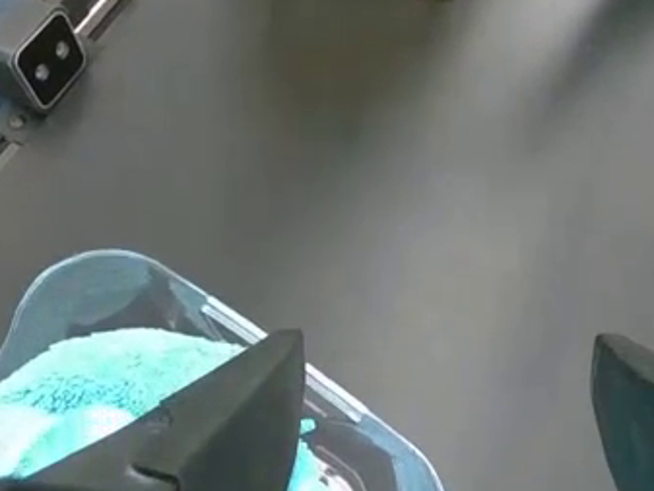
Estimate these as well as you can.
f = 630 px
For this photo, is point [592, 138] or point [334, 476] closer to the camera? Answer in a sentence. It looks like point [334, 476] is nearer.
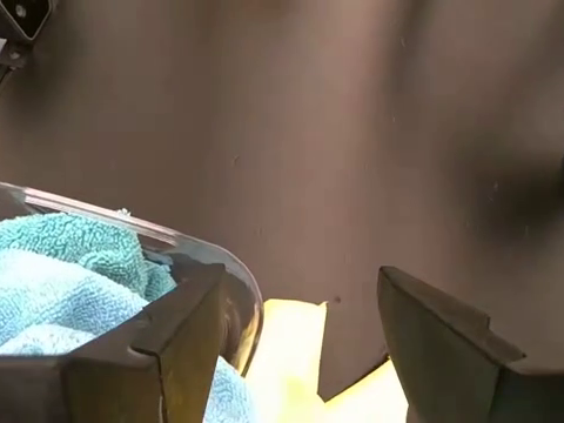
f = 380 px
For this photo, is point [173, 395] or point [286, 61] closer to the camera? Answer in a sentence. It looks like point [173, 395] is nearer.
